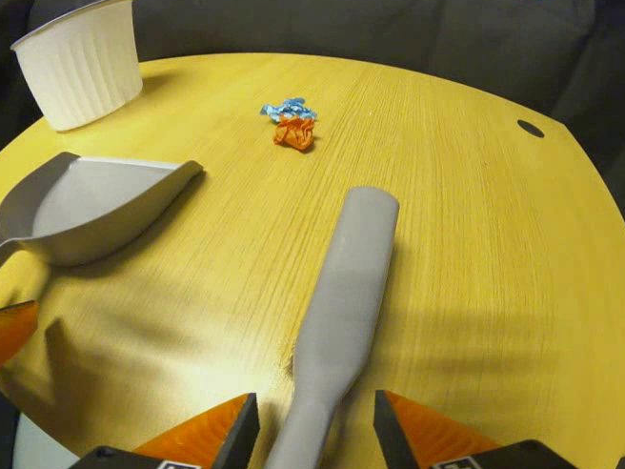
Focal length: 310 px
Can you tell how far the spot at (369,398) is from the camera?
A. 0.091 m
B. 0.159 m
B.
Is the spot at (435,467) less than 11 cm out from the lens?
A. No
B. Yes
B.
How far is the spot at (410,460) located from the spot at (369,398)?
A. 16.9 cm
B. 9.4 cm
B.
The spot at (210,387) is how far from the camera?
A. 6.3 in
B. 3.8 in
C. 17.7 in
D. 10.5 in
A.
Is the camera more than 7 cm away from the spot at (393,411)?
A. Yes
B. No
A.
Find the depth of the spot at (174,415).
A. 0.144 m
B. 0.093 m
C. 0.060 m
A.
